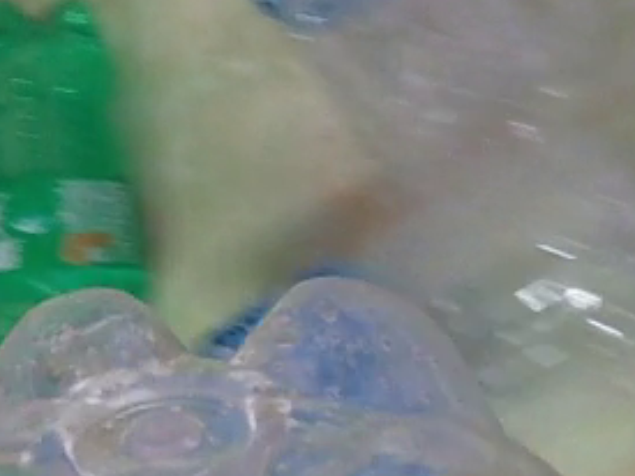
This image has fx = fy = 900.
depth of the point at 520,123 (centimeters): 24.5
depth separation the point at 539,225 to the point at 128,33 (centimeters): 6.1
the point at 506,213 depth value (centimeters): 27.6
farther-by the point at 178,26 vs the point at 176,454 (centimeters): 26.0
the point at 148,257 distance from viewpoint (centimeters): 31.9
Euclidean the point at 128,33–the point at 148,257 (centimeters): 8.7
